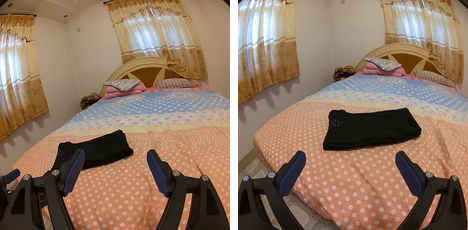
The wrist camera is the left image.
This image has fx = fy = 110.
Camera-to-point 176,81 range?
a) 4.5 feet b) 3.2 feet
a
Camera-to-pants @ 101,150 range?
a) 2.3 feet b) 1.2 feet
b
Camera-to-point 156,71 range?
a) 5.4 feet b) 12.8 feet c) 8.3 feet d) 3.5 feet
a
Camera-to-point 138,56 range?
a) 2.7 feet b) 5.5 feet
b
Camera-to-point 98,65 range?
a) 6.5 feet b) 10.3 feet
a
